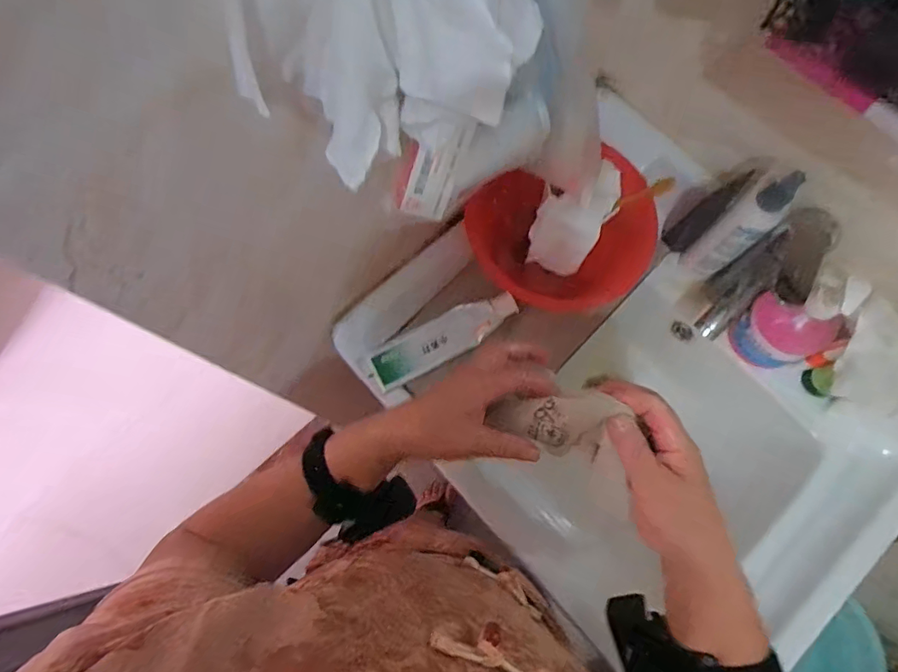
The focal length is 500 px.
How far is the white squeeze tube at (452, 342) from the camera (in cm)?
57.8
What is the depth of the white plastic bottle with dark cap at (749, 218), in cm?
54.8
